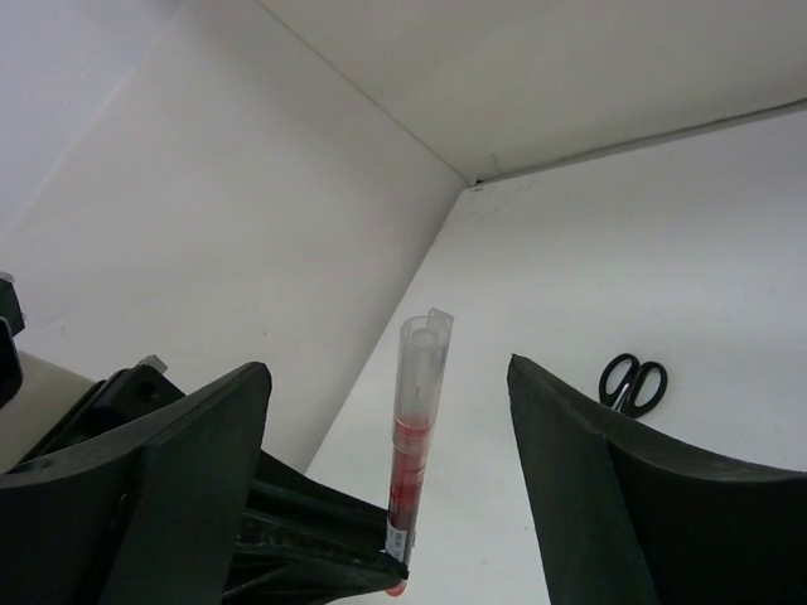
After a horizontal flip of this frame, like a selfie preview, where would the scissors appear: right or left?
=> Left.
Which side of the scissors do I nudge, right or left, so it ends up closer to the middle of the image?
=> Right.
